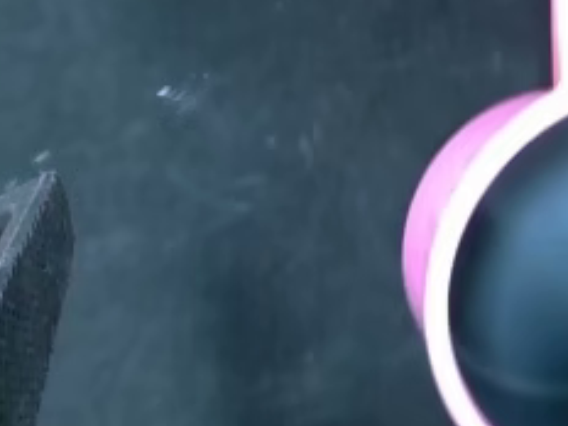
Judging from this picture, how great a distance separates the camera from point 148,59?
0.622ft

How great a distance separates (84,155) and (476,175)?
3.85 inches

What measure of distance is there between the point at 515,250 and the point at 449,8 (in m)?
0.062

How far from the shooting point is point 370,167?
194mm

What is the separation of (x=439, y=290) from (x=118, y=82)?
94 millimetres

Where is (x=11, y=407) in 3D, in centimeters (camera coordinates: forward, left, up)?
(10.2, 3.5, -2.5)

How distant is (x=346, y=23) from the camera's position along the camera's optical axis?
0.189 m

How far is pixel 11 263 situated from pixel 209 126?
0.094 metres

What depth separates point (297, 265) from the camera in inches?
7.75

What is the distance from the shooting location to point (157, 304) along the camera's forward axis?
198 millimetres

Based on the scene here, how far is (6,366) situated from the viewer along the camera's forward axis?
10.1 cm

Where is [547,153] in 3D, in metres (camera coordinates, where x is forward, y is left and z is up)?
(0.194, -0.065, 0.015)

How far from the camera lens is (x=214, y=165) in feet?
0.634

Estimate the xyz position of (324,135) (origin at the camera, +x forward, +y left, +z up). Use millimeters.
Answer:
(193, -10, 19)

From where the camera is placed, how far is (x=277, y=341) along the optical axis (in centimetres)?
19.9

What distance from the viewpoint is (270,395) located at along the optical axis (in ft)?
0.660
